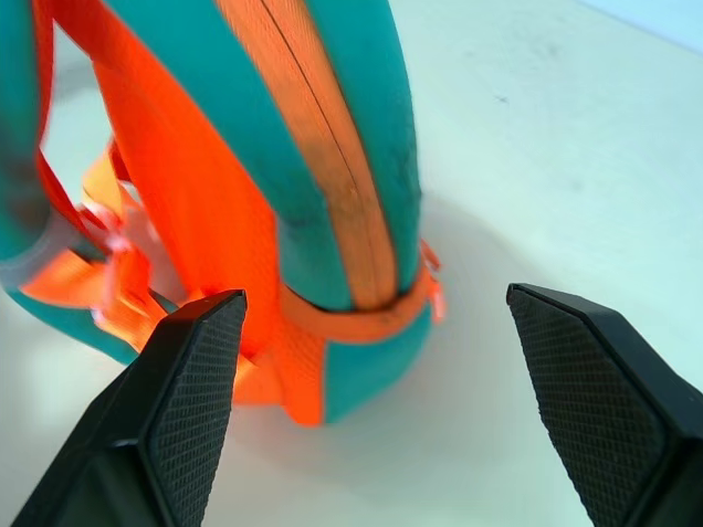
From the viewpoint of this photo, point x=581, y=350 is 7.6cm away.
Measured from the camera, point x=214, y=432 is 7.9cm away.
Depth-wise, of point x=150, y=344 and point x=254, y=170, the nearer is point x=150, y=344.
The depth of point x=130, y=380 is 6.5cm.
